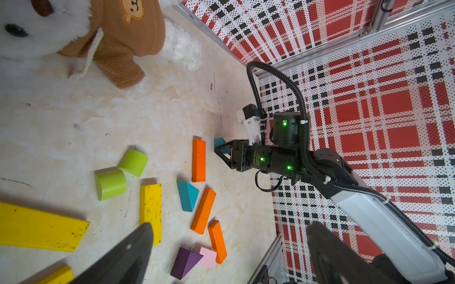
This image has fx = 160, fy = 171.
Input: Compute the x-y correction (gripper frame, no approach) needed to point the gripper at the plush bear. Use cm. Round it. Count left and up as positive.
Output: (14, 11)
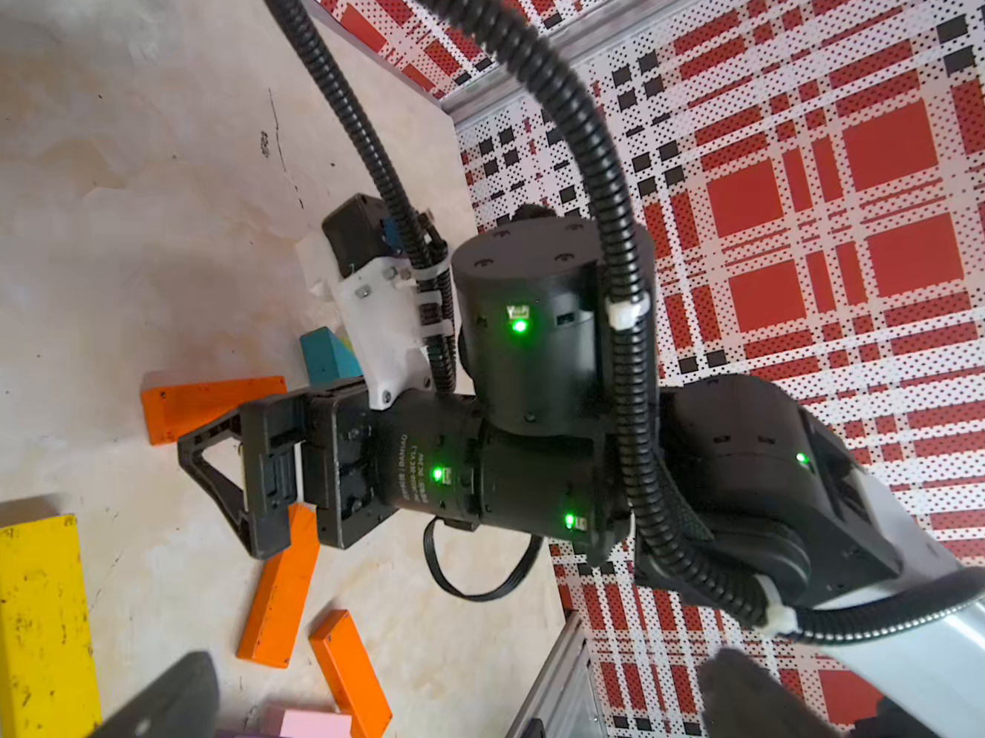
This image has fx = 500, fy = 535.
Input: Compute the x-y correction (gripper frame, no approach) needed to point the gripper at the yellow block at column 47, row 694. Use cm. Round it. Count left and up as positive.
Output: (16, -10)
